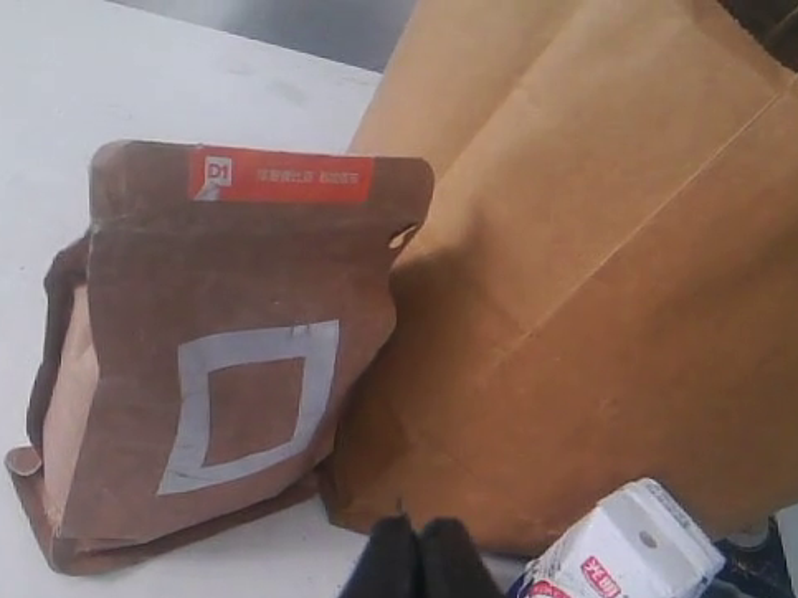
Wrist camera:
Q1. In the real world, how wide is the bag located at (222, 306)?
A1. 4.3 inches.

